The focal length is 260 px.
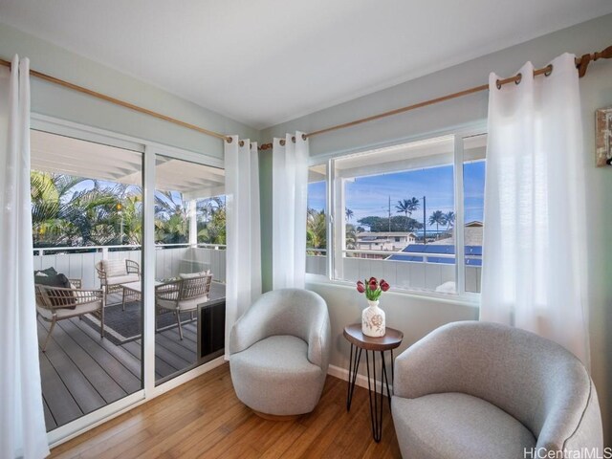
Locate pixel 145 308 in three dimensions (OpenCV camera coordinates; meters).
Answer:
(-1.33, 0.65, 2.16)

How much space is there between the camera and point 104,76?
1904 millimetres

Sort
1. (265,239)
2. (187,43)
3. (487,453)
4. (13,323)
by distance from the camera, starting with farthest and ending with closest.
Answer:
1. (265,239)
2. (187,43)
3. (13,323)
4. (487,453)

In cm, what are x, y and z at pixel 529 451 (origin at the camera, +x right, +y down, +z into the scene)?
(92, 92, 108)

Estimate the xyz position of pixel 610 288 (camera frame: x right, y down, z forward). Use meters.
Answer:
(1.71, 0.33, 1.46)

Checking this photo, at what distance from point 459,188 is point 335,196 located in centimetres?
111

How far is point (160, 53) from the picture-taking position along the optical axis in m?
1.81

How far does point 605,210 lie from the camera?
4.86 ft

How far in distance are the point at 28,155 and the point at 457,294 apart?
9.61 feet

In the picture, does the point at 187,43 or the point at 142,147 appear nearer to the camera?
the point at 187,43

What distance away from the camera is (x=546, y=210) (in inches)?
60.8

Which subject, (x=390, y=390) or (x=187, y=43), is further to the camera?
(x=390, y=390)

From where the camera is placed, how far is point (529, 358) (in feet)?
4.40

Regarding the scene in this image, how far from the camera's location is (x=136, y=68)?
6.47 feet

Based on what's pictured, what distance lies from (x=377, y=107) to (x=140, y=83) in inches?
77.7

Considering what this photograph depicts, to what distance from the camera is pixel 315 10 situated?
1.47m

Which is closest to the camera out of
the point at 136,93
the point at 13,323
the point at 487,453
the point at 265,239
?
the point at 487,453

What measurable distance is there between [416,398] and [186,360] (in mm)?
2057

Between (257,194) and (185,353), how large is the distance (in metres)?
1.74

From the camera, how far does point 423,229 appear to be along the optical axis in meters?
2.26

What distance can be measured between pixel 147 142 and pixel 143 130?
0.29 feet

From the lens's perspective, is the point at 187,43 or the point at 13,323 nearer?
the point at 13,323

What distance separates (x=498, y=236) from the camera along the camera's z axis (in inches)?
66.2
